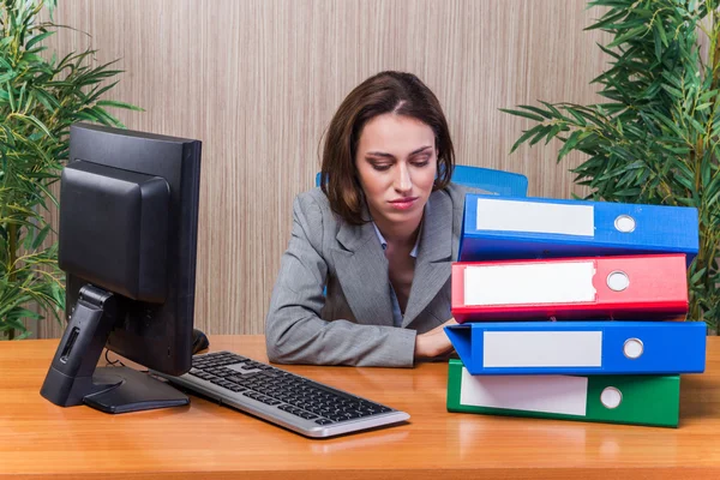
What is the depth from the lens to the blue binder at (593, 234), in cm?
257.7
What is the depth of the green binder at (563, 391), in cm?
260.1
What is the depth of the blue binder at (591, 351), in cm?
256.3
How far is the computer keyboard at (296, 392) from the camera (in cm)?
266.1
